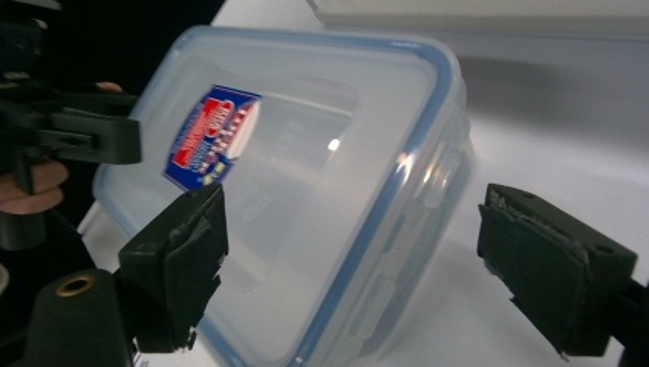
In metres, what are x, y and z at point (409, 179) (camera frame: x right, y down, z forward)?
(0.025, -0.001, 0.096)

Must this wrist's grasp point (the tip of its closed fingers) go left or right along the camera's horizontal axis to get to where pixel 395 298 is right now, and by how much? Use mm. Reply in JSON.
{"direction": "right", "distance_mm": 23}

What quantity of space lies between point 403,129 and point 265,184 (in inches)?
2.05

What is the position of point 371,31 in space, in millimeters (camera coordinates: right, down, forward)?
(31, -101, 221)

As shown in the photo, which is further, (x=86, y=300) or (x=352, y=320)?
(x=352, y=320)

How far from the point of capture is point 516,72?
0.157 m

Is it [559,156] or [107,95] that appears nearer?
[559,156]

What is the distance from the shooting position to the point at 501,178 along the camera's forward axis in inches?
5.68

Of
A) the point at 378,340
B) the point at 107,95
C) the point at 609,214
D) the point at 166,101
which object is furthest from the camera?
the point at 107,95

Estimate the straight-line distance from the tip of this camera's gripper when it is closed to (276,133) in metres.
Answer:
0.040

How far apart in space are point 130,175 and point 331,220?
5.14 inches

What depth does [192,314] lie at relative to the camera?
0.074 meters

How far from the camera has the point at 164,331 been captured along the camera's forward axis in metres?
0.067

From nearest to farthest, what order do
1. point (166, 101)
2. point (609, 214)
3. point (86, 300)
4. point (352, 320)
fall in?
point (86, 300) → point (352, 320) → point (609, 214) → point (166, 101)

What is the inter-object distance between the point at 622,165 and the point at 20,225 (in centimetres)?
33.2

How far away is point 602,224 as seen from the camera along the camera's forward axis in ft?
0.394

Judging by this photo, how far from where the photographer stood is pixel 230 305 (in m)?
0.111

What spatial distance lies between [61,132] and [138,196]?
51mm

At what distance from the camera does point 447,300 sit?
0.452 feet

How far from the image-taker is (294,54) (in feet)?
0.453

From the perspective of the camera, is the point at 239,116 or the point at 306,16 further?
the point at 306,16

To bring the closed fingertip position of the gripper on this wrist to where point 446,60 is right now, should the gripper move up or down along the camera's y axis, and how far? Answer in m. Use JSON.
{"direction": "up", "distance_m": 0.044}

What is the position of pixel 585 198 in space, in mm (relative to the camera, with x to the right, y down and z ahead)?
(99, 6, 125)

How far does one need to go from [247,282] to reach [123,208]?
10.0 centimetres

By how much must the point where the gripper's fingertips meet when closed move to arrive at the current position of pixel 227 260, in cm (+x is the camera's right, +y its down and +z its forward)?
(-4.3, 2.1, 0.6)

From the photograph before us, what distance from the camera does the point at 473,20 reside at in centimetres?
16.8

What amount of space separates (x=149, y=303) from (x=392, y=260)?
67mm
